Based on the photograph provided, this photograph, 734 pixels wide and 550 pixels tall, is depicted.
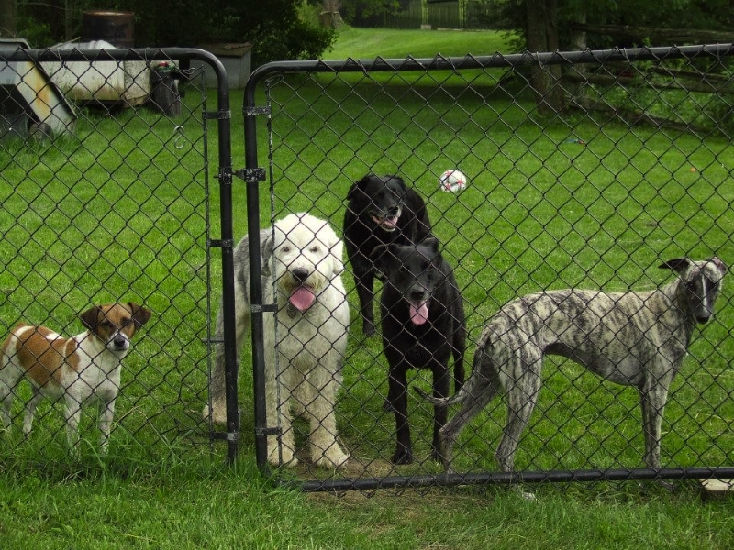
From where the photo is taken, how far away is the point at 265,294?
15.2 feet

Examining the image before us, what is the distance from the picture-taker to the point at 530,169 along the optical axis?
1198cm

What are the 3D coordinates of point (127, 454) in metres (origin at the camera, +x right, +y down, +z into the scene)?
(-1.03, 0.77, 3.85)

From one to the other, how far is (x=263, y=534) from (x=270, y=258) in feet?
5.07

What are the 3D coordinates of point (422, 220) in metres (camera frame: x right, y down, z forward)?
(0.39, -0.39, 6.33)

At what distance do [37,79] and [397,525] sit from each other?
9338mm

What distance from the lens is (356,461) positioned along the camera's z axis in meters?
4.48

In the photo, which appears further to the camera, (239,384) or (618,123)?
(618,123)

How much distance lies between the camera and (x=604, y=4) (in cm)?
1448

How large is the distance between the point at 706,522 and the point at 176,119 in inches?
472

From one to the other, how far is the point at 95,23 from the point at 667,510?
1562cm

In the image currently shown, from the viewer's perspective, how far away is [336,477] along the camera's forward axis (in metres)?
4.27

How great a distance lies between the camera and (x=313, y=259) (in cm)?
433

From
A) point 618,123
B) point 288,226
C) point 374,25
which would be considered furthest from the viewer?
point 374,25

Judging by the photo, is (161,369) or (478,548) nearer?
(478,548)

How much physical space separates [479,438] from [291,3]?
20311 millimetres

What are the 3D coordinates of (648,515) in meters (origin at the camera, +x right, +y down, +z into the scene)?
(1.15, 0.99, 3.67)

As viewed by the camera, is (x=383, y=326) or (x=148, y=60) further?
(x=383, y=326)

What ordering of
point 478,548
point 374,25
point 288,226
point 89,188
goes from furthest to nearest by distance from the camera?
1. point 374,25
2. point 89,188
3. point 288,226
4. point 478,548

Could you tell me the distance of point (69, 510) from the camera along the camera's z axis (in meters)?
3.51

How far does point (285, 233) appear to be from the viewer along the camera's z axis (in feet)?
14.4

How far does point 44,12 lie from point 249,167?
63.9 feet

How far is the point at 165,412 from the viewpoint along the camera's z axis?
4.74 m
